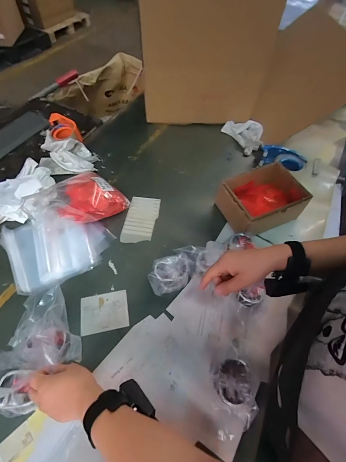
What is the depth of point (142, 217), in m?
0.69
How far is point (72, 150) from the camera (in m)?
0.76
